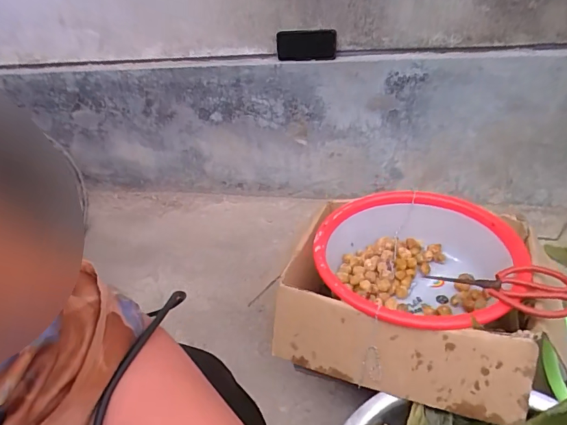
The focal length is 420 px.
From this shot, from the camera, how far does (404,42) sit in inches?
45.58

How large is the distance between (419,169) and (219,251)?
654 millimetres

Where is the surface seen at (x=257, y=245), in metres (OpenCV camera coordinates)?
(-0.079, 0.099, 1.278)

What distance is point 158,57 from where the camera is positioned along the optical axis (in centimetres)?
127.8

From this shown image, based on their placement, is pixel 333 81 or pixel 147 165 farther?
pixel 147 165

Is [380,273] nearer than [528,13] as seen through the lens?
Yes

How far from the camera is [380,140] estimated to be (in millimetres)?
1258

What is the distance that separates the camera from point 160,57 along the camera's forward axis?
127.2 cm

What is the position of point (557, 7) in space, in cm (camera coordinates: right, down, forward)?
(69.3, -51.9, 106.6)

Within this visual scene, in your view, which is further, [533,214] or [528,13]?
[533,214]

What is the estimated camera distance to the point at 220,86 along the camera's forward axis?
121.4 centimetres

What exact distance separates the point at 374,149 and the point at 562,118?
1.667 feet

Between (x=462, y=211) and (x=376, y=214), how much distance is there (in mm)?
175

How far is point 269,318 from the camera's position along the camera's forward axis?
3.424 feet

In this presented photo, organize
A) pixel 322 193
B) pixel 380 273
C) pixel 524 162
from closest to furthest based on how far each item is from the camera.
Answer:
pixel 380 273
pixel 524 162
pixel 322 193

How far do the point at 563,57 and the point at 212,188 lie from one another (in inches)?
42.64

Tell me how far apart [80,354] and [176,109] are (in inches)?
46.26

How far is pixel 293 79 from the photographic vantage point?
46.60 inches

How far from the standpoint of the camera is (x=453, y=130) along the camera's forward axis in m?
1.23

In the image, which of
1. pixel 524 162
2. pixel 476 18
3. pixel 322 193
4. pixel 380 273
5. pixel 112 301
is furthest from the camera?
pixel 322 193

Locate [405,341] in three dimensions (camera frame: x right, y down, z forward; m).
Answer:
(0.190, 0.200, 0.658)

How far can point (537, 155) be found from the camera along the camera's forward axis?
1.16m

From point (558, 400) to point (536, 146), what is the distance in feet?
2.38
